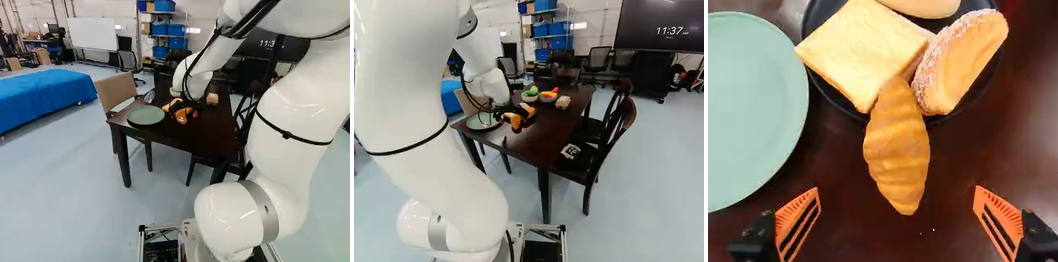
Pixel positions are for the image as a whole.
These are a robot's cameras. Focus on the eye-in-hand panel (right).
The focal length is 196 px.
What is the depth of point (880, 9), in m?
0.230
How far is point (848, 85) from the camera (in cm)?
21.3
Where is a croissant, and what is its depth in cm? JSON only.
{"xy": [898, 148], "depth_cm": 18.2}
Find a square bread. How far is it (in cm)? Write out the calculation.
Position in the image: (860, 50)
Opposite edges: (828, 83), (898, 14)
Size in pixels = √((898 − 828)² + (83 − 14)²) = 98 px
Real size ≈ 11.6 cm
Depth = focal length × real size ÷ size in pixels = 196 × 11.6 ÷ 98 = 23.2 cm
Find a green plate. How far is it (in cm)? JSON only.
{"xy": [717, 113], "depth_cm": 24.4}
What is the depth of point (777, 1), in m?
0.281
